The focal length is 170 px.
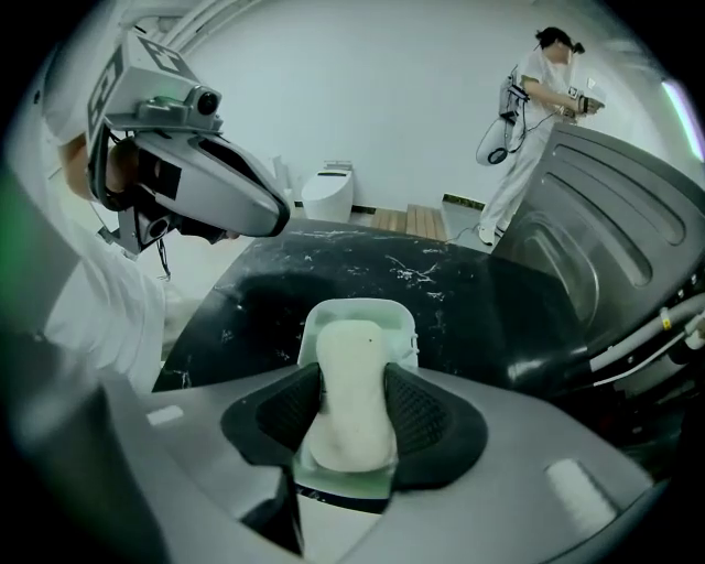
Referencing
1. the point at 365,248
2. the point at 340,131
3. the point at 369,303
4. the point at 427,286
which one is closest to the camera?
the point at 369,303

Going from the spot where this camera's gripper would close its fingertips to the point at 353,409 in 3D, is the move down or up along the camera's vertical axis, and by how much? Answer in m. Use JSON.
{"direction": "down", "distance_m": 0.020}

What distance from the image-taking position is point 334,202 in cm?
136.1

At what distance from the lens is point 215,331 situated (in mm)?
136

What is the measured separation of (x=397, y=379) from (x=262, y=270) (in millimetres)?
179

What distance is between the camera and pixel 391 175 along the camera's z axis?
4.996 feet

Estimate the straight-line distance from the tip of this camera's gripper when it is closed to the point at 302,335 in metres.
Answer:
0.05

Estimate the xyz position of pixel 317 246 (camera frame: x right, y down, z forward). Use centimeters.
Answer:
(-4.5, -4.6, 20.7)

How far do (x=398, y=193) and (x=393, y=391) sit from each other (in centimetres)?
192.9

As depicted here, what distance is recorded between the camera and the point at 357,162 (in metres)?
1.50

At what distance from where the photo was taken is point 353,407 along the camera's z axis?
3.28 inches

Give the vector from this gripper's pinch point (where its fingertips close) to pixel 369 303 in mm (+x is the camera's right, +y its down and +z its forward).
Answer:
(19, -37, 17)

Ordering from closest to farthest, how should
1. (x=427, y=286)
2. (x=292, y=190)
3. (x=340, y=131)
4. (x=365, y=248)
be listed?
(x=427, y=286), (x=365, y=248), (x=340, y=131), (x=292, y=190)

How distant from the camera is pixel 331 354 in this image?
10.0 centimetres

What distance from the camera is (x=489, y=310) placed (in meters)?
0.15

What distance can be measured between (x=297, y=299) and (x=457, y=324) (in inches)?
6.11

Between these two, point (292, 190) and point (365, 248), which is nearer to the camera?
point (365, 248)

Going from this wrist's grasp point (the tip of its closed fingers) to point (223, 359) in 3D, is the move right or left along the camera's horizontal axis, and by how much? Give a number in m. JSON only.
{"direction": "left", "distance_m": 0.111}

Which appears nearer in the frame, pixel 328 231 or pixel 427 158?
pixel 328 231

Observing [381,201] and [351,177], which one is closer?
[351,177]

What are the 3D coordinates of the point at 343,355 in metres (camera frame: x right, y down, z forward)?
(-0.006, 0.045, 0.099)

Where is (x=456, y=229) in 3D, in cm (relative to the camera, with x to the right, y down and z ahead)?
(86.5, -44.2, 123.8)

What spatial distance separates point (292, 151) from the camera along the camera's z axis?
4.937 feet

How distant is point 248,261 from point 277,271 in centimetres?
5.1

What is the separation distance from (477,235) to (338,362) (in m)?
1.60

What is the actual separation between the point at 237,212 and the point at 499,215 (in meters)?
1.62

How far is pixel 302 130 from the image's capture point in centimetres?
131.1
